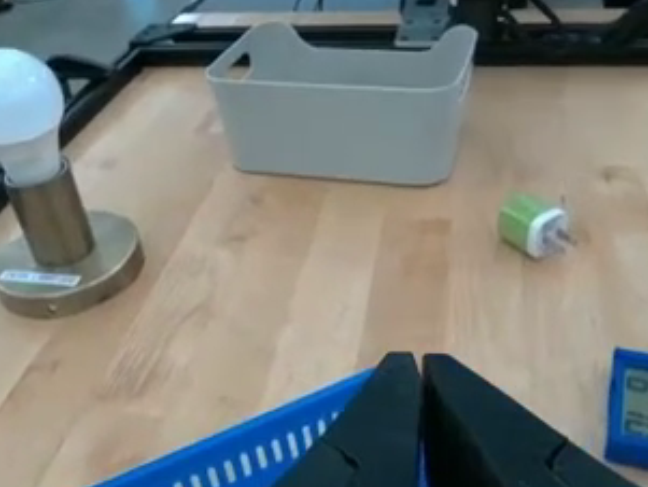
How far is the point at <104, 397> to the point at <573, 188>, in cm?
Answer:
The segment joining the point at <104, 397> and the point at <573, 188> has a length of 35.7 centimetres.
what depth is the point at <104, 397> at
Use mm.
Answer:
The range from the camera to the point at <104, 397> is 385 millimetres.
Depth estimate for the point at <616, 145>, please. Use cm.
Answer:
The z-distance from the camera to the point at <616, 145> is 56.3 centimetres.
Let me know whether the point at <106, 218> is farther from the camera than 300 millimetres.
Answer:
Yep.
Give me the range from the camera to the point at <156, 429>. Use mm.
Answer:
The point at <156, 429> has a depth from the camera of 363 millimetres.
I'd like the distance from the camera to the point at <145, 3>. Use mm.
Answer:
The point at <145, 3> is at a depth of 3739 millimetres.
